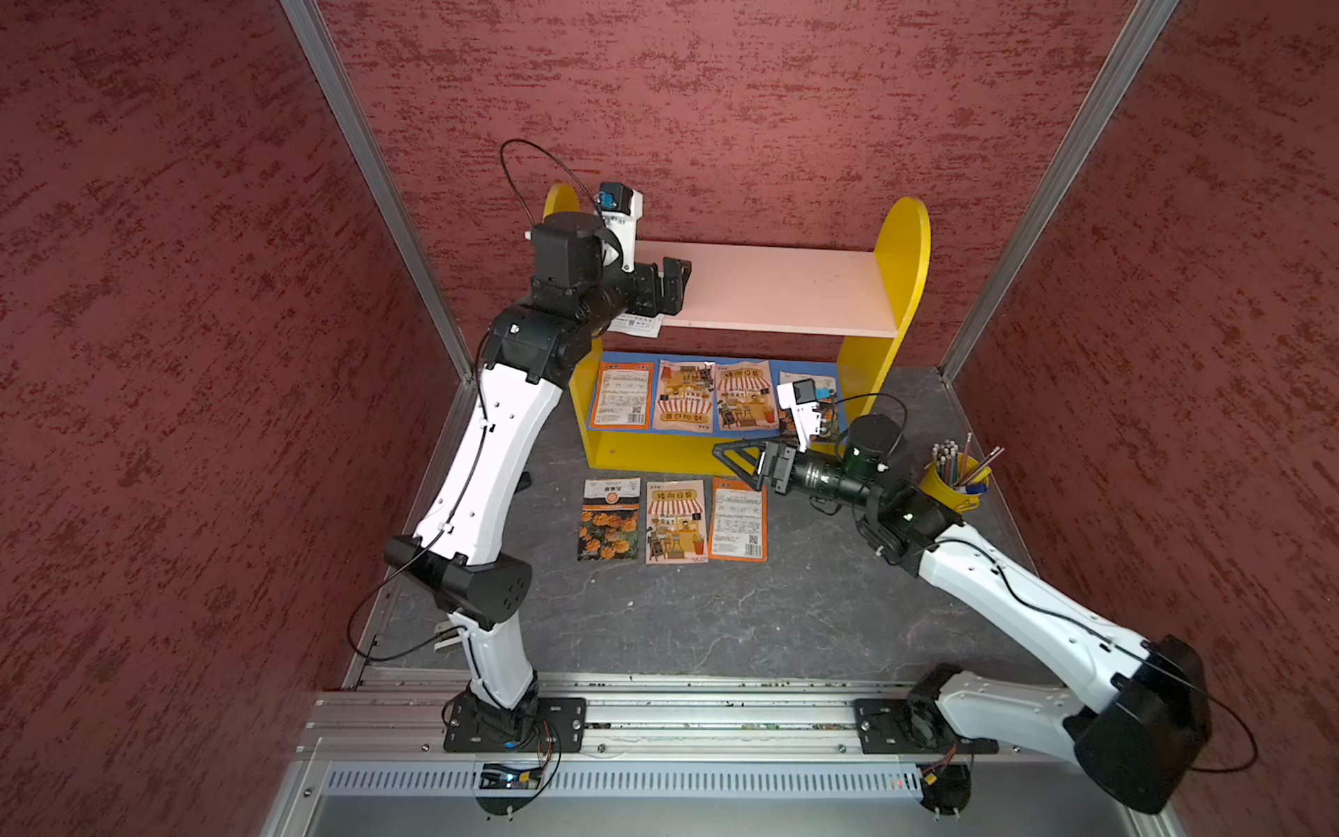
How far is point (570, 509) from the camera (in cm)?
99.1
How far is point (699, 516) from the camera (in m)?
0.977
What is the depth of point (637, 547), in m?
0.938
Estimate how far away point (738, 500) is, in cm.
99.9
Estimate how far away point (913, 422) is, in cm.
114.1
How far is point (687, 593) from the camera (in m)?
0.885
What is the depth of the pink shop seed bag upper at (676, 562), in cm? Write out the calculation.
Edge pixels: (644, 563), (707, 562)
Actual span ≈ 11.5 cm
Span in the image = √((707 - 644)² + (563 - 562)²) = 63 px
Focal length ≈ 500 px
Distance from the camera = focal length · actual span / span in the image = 500 · 11.5 / 63 = 91.3 cm
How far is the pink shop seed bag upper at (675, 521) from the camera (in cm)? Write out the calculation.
Edge pixels: (644, 521), (706, 521)
Actual span ≈ 11.8 cm
Span in the image = 706 - 644 = 62 px
Distance from the camera = focal length · actual span / span in the image = 500 · 11.8 / 62 = 95.2 cm
